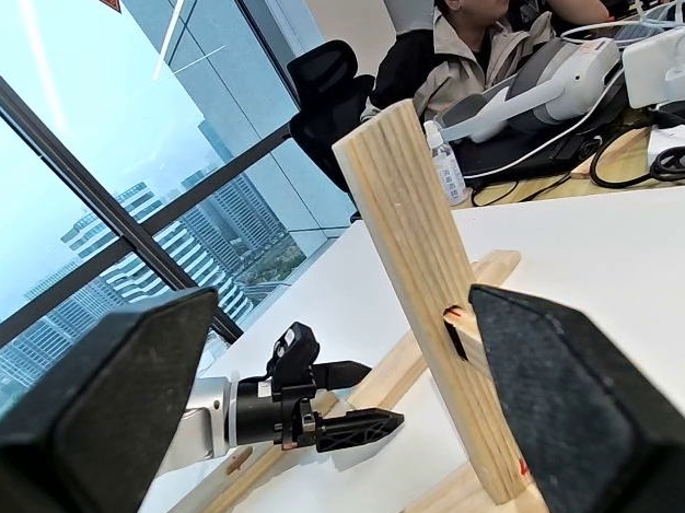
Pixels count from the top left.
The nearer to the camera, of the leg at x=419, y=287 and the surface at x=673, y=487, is the surface at x=673, y=487.
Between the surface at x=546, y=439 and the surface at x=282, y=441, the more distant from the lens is the surface at x=282, y=441.
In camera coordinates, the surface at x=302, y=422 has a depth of 26 centimetres.
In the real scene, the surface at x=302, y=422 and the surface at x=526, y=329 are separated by 24 centimetres, point to point.
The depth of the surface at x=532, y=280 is 34 centimetres.
